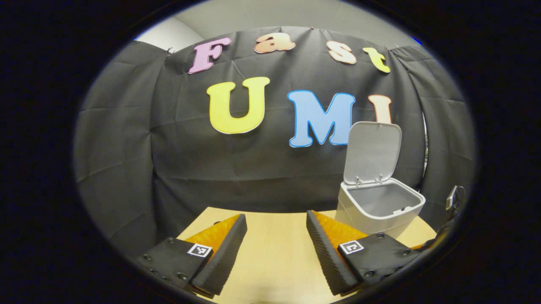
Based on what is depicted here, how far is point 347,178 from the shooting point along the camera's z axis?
35.8 centimetres

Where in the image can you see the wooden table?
(274,253)

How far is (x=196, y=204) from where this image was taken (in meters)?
0.78

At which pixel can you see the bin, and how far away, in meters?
[372, 211], 0.370 meters

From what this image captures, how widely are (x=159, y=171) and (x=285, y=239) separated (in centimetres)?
97.8

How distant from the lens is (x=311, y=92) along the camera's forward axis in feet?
2.05

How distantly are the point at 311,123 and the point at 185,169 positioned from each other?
2.665 feet

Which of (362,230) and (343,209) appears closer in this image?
(362,230)

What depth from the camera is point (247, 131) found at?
0.68 metres

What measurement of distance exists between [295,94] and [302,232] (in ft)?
2.46

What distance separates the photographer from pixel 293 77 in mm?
616

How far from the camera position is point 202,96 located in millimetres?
654

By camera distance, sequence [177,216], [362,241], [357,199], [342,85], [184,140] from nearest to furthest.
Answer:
[362,241]
[357,199]
[342,85]
[184,140]
[177,216]

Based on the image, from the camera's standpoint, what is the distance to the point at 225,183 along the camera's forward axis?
2.409 feet

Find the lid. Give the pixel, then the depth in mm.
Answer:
[372, 154], 323 mm

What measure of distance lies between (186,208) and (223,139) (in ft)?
2.21

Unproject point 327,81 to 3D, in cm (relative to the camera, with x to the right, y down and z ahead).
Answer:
(31.5, -47.0, 60.6)

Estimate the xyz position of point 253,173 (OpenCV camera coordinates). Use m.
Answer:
(-0.098, 0.112, 0.715)

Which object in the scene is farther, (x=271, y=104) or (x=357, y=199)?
(x=271, y=104)

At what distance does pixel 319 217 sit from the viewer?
109 mm
